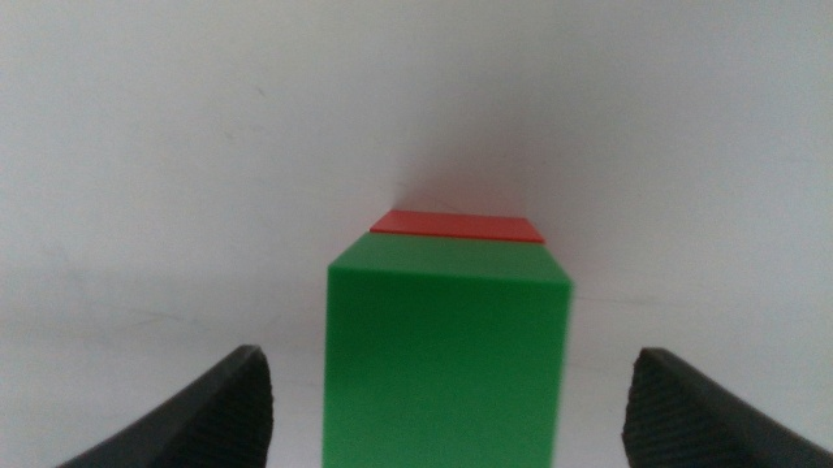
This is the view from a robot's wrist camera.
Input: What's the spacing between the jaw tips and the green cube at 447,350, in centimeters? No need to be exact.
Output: about 1 cm
